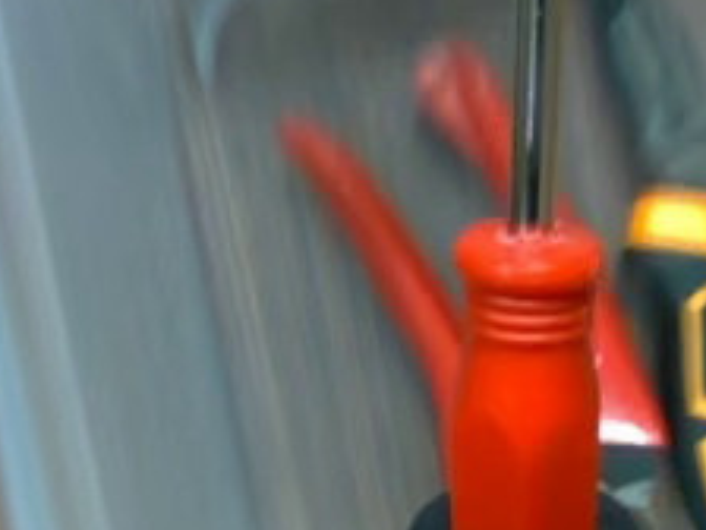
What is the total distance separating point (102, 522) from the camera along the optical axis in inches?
9.48

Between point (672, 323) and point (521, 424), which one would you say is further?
point (672, 323)

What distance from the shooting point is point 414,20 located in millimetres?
238

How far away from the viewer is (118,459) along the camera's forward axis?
0.241 meters

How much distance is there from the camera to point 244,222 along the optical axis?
9.43 inches

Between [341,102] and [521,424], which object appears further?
[341,102]

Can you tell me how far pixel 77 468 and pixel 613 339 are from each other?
4.90 inches

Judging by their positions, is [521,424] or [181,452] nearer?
[521,424]

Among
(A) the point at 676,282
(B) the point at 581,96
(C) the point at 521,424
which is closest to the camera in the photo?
(C) the point at 521,424

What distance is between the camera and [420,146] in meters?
0.237

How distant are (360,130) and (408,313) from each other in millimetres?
43

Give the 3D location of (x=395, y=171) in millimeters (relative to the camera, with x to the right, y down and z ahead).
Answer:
(10, -21, 237)

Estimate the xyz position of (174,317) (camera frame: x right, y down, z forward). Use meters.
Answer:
(-0.039, 0.012, 0.240)

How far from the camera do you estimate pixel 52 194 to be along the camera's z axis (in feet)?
0.796

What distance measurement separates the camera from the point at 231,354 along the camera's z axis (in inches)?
9.42

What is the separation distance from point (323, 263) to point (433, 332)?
31mm

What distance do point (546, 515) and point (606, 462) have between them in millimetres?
163

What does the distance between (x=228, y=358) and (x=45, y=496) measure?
2.03 inches

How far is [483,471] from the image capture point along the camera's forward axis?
0.070 metres

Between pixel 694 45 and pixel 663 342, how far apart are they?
0.232 feet

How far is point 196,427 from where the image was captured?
24.0cm

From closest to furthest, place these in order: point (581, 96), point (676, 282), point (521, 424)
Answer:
point (521, 424) < point (676, 282) < point (581, 96)

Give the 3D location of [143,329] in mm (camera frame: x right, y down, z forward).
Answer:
(-46, 15, 241)
